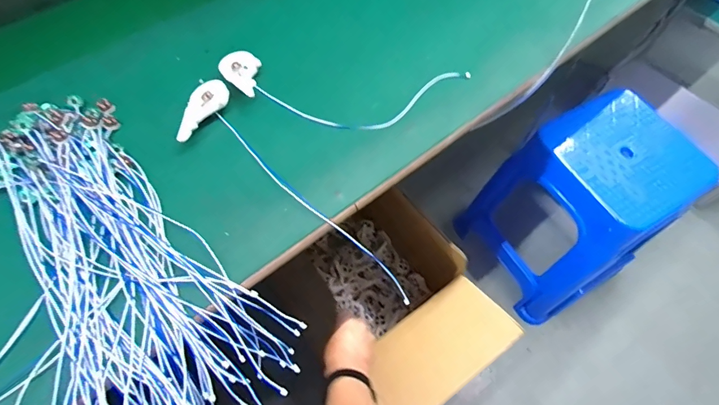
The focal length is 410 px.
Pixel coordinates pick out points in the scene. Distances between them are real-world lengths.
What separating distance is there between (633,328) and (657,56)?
1026mm

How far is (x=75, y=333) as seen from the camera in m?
0.359

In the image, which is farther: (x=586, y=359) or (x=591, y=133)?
(x=586, y=359)

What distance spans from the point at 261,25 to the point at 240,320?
0.488m

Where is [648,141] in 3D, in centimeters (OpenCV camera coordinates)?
(60.5, -12.8, 86.4)

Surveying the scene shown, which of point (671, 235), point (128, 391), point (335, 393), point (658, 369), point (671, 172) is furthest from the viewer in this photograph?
point (671, 235)

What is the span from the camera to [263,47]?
692mm

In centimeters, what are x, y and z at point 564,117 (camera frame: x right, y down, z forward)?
(45.3, -18.7, 90.9)

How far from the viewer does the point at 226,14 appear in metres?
0.630

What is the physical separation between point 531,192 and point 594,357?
0.487 m

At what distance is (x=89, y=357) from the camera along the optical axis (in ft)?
1.157

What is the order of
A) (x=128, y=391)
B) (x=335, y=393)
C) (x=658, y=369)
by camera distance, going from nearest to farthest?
(x=128, y=391) < (x=335, y=393) < (x=658, y=369)

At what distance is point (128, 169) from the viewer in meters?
0.445

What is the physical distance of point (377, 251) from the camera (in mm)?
1144

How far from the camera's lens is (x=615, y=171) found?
2.684 ft

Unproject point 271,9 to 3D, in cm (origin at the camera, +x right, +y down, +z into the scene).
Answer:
(-14.2, -30.9, 66.3)

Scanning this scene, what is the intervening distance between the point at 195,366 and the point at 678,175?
93.5cm

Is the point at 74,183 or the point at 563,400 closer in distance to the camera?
the point at 74,183

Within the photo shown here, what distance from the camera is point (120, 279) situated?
15.31 inches

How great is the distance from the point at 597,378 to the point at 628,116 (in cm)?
65.1

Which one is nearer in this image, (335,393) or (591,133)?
(335,393)

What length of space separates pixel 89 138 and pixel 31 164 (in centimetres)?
5.8

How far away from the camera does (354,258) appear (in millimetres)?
1128
